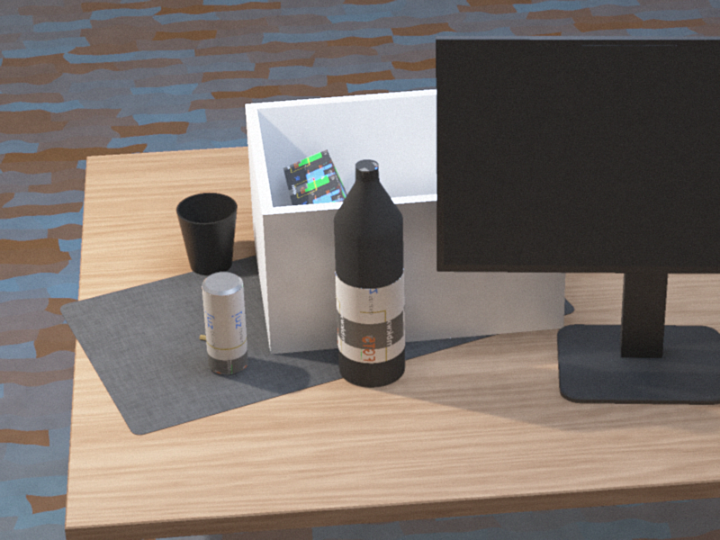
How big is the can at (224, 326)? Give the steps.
Physical span ≈ 14.0 cm
Edge pixels: (221, 272), (228, 374)
Span in pixels = √((228 - 221)² + (374 - 272)²) = 102 px
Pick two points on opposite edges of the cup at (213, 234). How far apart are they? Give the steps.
Physical span ≈ 7.3 cm
Edge pixels: (182, 234), (234, 234)
Span in pixels = 234 - 182 = 52 px
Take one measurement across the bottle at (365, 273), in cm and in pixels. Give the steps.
Physical span ≈ 8.6 cm
Edge pixels: (335, 274), (403, 272)
Span in pixels = √((403 - 335)² + (274 - 272)²) = 68 px
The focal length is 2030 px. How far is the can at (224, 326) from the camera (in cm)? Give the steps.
Depth = focal length · physical span / span in pixels = 2030 · 14.0 / 102 = 278.6 cm
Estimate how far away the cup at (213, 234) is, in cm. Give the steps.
Depth = focal length · physical span / span in pixels = 2030 · 7.3 / 52 = 285.0 cm
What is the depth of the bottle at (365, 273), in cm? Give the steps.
Depth = focal length · physical span / span in pixels = 2030 · 8.6 / 68 = 256.7 cm
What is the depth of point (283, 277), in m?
2.666
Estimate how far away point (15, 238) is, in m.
4.513
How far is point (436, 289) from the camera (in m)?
2.705
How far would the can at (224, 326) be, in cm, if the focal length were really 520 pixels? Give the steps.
Depth = focal length · physical span / span in pixels = 520 · 14.0 / 102 = 71.4 cm
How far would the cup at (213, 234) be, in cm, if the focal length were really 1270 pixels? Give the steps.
Depth = focal length · physical span / span in pixels = 1270 · 7.3 / 52 = 178.3 cm
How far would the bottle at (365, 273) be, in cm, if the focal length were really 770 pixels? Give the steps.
Depth = focal length · physical span / span in pixels = 770 · 8.6 / 68 = 97.4 cm
